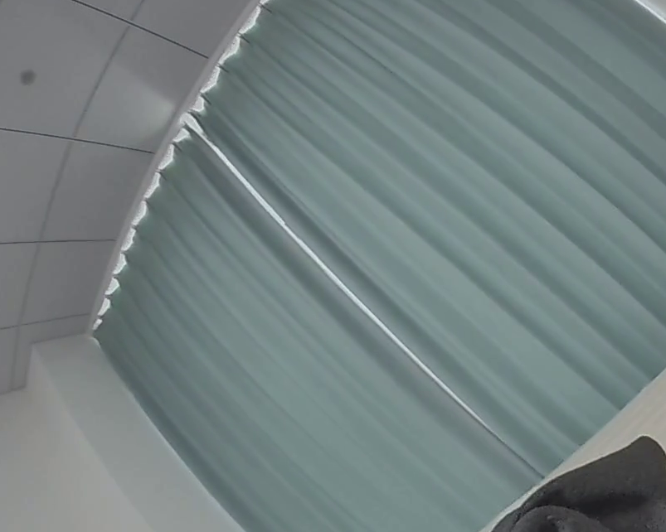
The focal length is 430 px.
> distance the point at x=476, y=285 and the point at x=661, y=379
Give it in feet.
2.6
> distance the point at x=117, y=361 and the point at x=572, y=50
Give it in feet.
10.4
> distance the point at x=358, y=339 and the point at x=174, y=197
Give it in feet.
4.6
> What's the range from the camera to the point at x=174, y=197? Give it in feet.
8.4
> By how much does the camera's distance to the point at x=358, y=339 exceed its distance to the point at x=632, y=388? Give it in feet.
2.0
